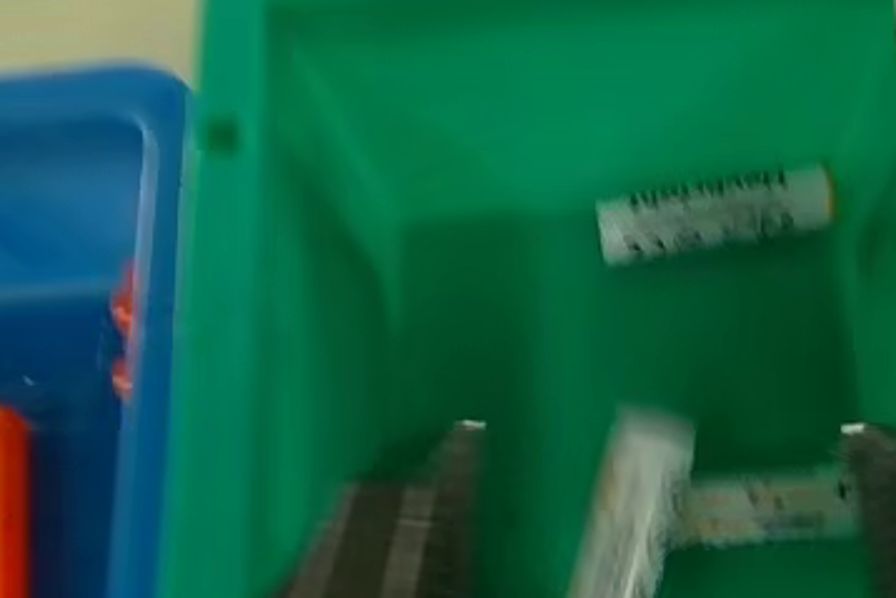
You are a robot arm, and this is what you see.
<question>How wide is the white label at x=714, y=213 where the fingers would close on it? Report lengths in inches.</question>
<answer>In reality, the white label at x=714, y=213 is 0.5 inches wide.</answer>
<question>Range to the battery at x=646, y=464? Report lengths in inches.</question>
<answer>The battery at x=646, y=464 sits 7.5 inches from the camera.</answer>
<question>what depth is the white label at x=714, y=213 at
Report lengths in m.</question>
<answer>Relative to the camera, the white label at x=714, y=213 sits at a depth of 0.216 meters.</answer>
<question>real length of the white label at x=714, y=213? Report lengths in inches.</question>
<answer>From one end to the other, the white label at x=714, y=213 is roughly 2.0 inches.</answer>
